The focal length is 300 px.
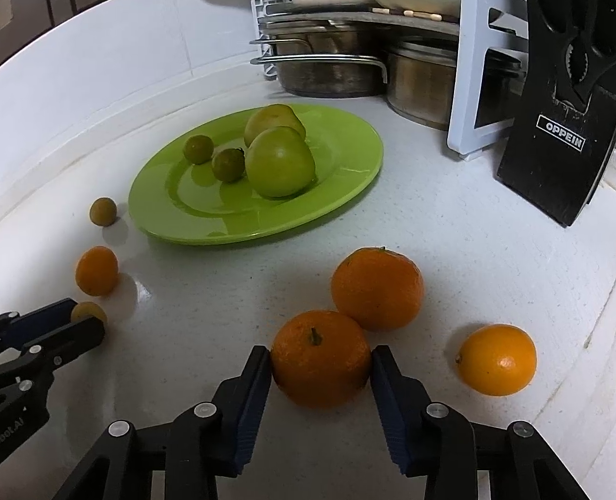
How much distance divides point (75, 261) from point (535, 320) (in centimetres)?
34.4

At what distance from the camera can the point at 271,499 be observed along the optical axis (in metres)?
0.09

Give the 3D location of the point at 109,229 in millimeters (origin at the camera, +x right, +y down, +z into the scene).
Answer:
(-179, -21, 229)

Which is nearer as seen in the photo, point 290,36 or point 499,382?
point 499,382

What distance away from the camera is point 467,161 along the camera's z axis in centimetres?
24.7

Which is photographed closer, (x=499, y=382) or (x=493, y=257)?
(x=499, y=382)

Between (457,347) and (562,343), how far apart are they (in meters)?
0.07

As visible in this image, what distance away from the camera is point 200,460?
53mm

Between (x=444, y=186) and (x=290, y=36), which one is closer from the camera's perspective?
(x=444, y=186)

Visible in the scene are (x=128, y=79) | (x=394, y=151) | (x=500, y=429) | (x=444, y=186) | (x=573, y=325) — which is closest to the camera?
(x=500, y=429)

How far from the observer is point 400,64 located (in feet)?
0.90

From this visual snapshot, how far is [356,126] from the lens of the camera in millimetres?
260

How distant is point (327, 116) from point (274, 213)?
6.18 inches

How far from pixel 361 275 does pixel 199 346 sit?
9.1 centimetres

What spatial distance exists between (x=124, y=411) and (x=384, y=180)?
23.7 centimetres

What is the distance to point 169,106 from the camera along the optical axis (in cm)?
43.3

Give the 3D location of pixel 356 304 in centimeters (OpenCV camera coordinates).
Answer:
(2.0, 2.3, 12.4)

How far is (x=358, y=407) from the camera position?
4.57 inches

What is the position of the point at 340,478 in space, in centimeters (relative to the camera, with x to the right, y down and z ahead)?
(1.2, 9.2, 9.5)

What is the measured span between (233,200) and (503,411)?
8.62 inches

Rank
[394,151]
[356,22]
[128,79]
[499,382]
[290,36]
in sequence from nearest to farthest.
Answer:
[499,382] < [394,151] < [356,22] < [290,36] < [128,79]

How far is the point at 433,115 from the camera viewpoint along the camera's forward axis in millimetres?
287

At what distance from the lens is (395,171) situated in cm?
23.8
